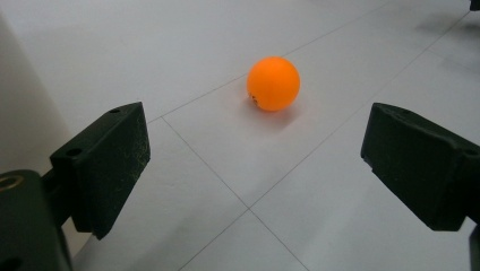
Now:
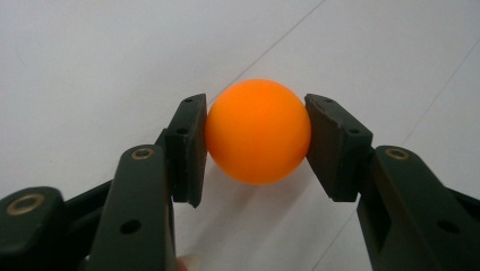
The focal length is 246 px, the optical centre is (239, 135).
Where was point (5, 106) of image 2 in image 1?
[111, 61]
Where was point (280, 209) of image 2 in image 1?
[283, 129]
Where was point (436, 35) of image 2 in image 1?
[376, 68]
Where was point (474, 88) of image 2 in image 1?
[398, 93]
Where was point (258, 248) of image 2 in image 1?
[269, 145]
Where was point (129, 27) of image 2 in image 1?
[192, 37]
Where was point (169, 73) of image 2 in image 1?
[216, 60]
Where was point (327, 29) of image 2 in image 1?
[312, 56]
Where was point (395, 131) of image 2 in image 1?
[352, 104]
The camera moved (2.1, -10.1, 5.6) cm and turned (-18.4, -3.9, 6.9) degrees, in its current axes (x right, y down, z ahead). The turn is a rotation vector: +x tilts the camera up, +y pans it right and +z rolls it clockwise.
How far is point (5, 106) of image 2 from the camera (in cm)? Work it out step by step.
In image 1: (111, 61)
Lens distortion: small
Corrected for the turn = (111, 61) rotated by (18.4, 3.9, -6.9) degrees = (100, -15)
Shift in y = -15 - 106 = -121 px
Pixels from centre = -15 - 135 = -150 px
Depth = (focal length × move down - pixels from centre × move ahead) / shift = (246 × (-10.1) - (-150) × 5.6) / (-121) = (-2484.6 - (-840)) / (-121) = -1644.6 / (-121) = 13.6 cm
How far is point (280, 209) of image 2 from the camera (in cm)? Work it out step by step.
In image 1: (283, 129)
Lens distortion: small
Corrected for the turn = (283, 129) rotated by (18.4, 3.9, -6.9) degrees = (298, 39)
Shift in y = 39 - 209 = -170 px
Pixels from centre = 39 - 135 = -96 px
Depth = (focal length × move down - pixels from centre × move ahead) / shift = (246 × (-10.1) - (-96) × 5.6) / (-170) = (-2484.6 - (-537.6)) / (-170) = -1947 / (-170) = 11.5 cm
